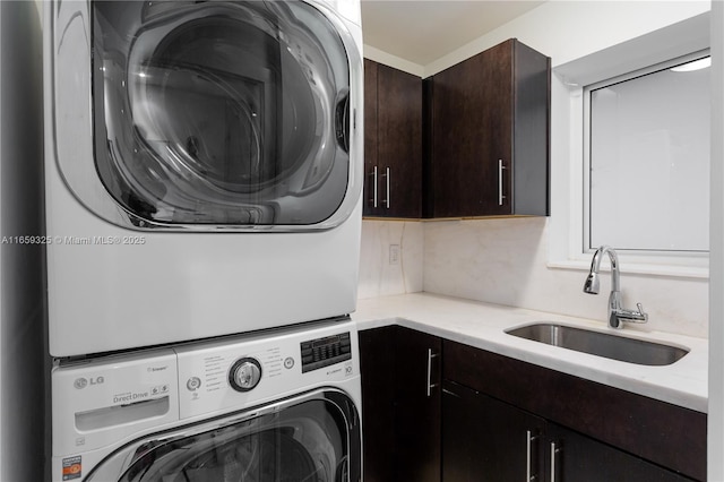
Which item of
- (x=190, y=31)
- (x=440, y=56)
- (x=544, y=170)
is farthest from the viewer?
(x=440, y=56)

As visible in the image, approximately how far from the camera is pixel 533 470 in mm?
1134

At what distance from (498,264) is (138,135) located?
1693 millimetres

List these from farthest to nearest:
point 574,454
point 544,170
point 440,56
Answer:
1. point 440,56
2. point 544,170
3. point 574,454

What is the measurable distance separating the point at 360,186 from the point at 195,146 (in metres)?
0.45

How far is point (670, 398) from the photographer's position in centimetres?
87

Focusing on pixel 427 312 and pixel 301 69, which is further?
pixel 427 312

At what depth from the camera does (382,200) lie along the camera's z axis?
177 cm

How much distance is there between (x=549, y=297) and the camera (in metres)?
1.71

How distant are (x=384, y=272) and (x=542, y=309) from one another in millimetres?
862

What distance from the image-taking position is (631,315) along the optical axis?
1379mm

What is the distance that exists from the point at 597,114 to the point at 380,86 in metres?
1.03

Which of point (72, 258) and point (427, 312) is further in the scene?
point (427, 312)

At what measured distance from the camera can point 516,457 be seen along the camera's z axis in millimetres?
1181

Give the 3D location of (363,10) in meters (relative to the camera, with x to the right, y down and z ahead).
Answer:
(0.01, -1.10, 1.76)

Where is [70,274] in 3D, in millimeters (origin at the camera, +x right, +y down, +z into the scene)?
(-557, 64, 702)

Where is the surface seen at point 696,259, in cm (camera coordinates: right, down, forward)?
(129, 7, 141)

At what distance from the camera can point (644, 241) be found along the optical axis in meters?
1.58

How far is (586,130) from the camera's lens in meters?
1.75

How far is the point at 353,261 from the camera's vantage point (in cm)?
107

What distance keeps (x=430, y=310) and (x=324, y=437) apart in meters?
0.89

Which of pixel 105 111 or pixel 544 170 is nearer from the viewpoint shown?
pixel 105 111

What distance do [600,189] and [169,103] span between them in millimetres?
1792
